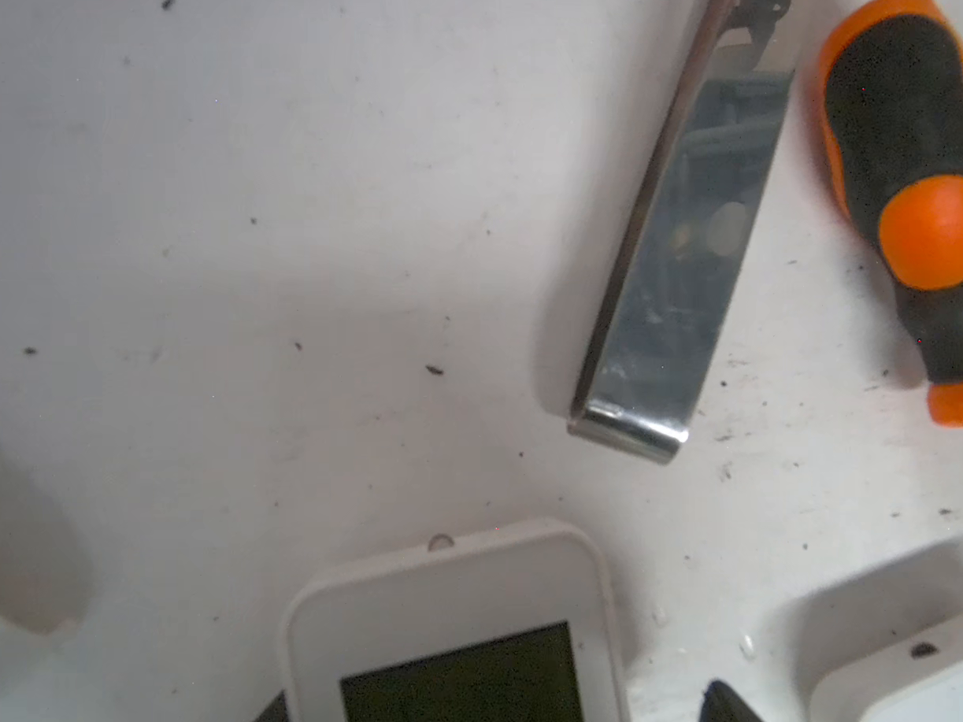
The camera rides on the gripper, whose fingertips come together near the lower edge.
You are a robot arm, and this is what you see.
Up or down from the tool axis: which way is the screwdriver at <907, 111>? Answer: Up
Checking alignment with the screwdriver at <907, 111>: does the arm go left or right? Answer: Right
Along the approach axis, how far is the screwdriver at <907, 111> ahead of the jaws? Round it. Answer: About 5 centimeters
